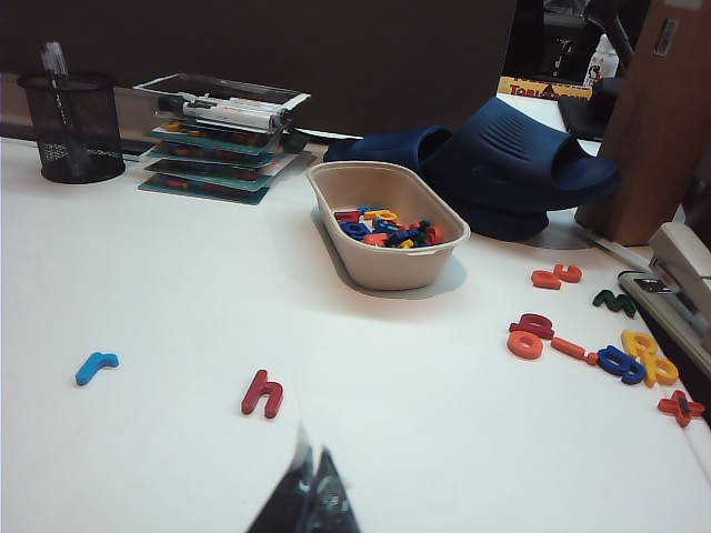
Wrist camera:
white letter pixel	No white letter in this image.
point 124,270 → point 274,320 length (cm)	13
